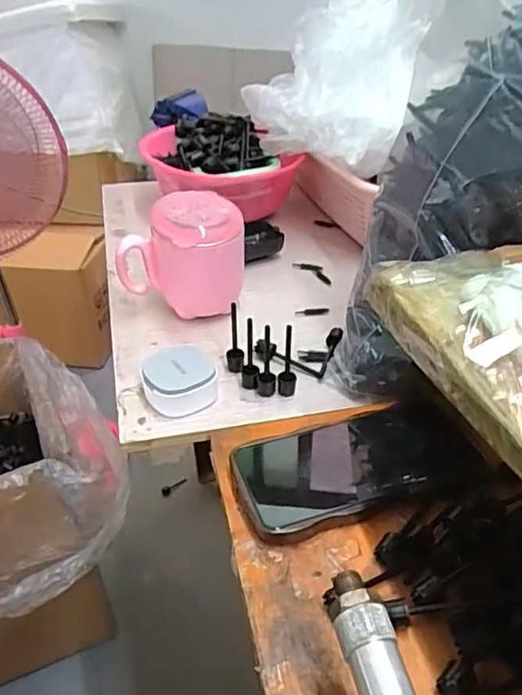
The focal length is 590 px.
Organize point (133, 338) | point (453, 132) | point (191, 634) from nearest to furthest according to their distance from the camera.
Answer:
point (453, 132)
point (133, 338)
point (191, 634)

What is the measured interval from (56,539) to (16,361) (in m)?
0.33

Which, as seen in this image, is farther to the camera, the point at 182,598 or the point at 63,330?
the point at 63,330

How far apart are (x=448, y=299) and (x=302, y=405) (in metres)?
0.19

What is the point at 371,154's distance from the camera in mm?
584

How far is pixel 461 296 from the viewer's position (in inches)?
11.56

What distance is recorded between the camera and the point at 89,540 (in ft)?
2.77

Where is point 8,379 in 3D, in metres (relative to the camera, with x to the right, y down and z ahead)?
(-0.426, 0.056, 1.008)

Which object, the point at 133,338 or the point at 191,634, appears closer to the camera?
the point at 133,338

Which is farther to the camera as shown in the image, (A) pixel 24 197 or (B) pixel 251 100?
(A) pixel 24 197

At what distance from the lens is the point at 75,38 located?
147.9 centimetres

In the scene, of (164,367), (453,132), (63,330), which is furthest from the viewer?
(63,330)

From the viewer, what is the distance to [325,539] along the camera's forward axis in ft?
1.16

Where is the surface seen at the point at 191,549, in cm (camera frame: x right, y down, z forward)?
(-14.9, 43.7, 124.0)

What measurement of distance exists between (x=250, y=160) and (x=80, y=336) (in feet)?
3.64

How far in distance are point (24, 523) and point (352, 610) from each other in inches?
25.02

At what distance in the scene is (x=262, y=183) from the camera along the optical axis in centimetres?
65.5

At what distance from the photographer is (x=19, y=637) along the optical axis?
0.84 metres

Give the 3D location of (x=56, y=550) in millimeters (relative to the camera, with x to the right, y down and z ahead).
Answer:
(-290, 289, 827)

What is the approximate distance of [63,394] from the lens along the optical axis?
3.377 ft

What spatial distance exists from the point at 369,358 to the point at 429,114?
176 mm

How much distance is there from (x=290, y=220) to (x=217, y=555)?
2.621ft

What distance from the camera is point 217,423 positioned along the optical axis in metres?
0.44
